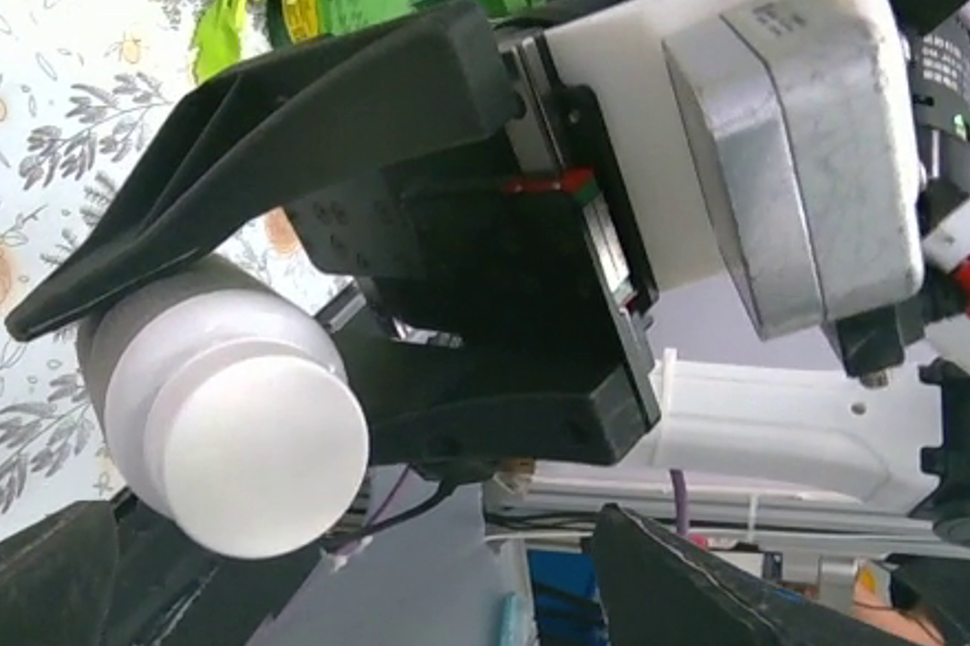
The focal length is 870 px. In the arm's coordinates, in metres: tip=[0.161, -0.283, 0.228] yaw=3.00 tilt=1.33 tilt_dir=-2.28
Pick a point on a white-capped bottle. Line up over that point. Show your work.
White-capped bottle: at (230, 413)
Spot straight below the gripper: (272, 522)
Offset right in the image ~ -0.012 m
Offset up in the image ~ 0.020 m
Image right, in the arm's axes = (cos(yaw), sin(yaw)) = (cos(3.00), sin(3.00)) = (-0.990, 0.141)
Image up, in the arm's axes = (-sin(yaw), cos(yaw)) = (-0.141, -0.990)
Move = offset right * image right + offset up * image up = -0.012 * (-0.990, 0.141) + 0.020 * (-0.141, -0.990) = (0.009, -0.021) m
New position = tip + move = (0.161, -0.283) + (0.009, -0.021) = (0.170, -0.304) m
Distance to move = sqrt(0.009**2 + (-0.021)**2) = 0.023 m
Lined up before moving (within 0.02 m)? 0.023 >= 0.02, so no
